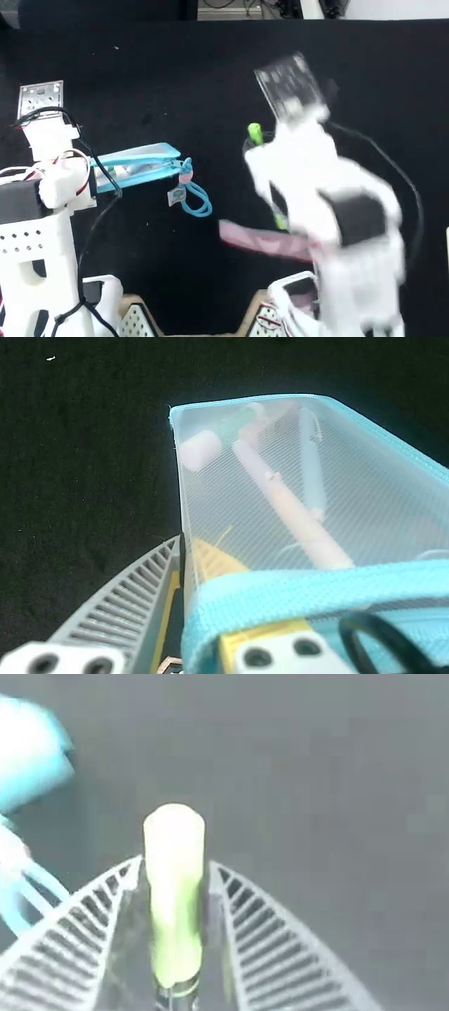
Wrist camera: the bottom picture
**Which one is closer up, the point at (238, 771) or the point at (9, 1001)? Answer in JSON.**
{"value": "point at (9, 1001)"}

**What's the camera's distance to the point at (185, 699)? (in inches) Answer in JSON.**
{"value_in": 14.1}

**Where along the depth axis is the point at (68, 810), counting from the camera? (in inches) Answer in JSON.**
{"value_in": 13.2}

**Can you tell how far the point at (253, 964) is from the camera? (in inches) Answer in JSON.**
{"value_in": 3.9}

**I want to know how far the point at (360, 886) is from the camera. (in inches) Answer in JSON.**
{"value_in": 13.3}

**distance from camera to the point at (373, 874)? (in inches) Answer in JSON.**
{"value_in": 13.4}

